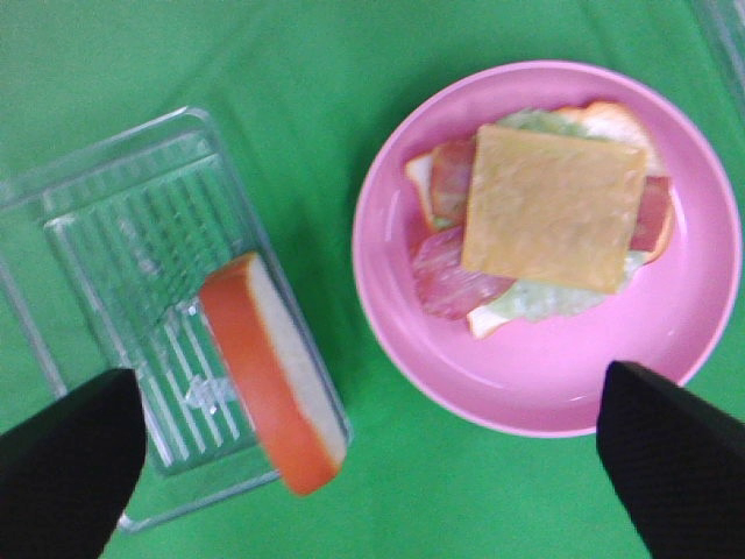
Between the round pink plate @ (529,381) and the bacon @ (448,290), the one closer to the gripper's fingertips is the bacon.
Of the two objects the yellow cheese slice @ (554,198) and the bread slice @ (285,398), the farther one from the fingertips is the yellow cheese slice.
